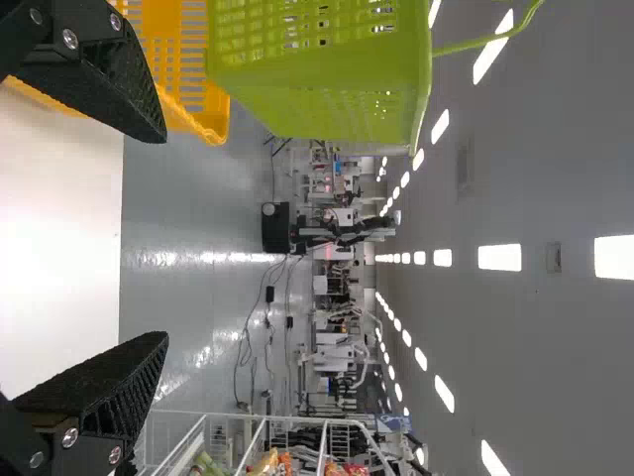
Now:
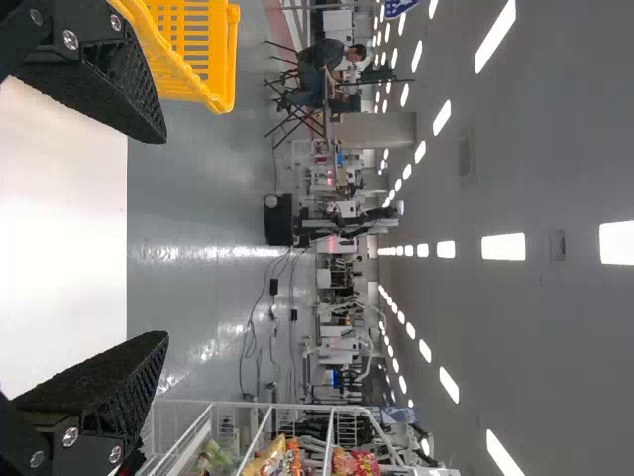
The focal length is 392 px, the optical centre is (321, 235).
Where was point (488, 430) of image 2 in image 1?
[483, 441]
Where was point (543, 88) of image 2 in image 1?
[540, 101]
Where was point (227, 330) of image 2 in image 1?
[222, 338]
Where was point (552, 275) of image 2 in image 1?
[547, 287]
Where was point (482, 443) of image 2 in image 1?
[477, 455]
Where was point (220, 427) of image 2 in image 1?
[213, 438]
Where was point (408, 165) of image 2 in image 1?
[406, 172]
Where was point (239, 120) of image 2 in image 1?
[237, 129]
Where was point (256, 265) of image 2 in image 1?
[252, 272]
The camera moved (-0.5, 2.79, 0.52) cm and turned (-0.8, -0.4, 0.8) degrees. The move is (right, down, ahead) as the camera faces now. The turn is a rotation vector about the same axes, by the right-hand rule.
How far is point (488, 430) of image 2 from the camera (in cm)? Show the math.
In image 1: (483, 441)
Lens distortion: small
With the camera's turn undone = (483, 441) rotated by (0.8, 0.4, -0.8) degrees = (488, 432)
Parallax in y = 432 - 430 = 2 px, too small to triangulate
Estimated depth ≈ 480.5 cm
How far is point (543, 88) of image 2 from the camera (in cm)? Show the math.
In image 1: (540, 101)
Lens distortion: small
With the camera's turn undone = (540, 101) rotated by (0.8, 0.4, -0.8) degrees = (543, 91)
Parallax in y = 91 - 88 = 3 px, too small to triangulate
Estimated depth ≈ 340.4 cm
